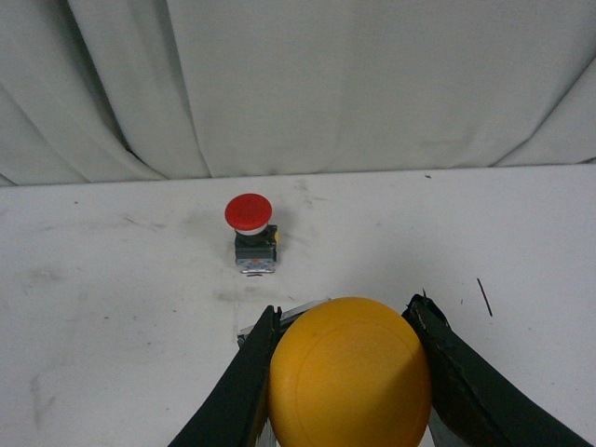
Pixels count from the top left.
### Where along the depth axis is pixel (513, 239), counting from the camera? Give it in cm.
37.1 centimeters

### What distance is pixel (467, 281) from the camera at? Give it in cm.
34.1 centimeters

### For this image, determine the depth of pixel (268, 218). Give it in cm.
29.7 centimeters

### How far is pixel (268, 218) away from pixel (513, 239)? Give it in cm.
25.2 centimeters

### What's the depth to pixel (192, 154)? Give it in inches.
15.4 inches

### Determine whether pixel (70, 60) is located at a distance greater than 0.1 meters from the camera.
yes

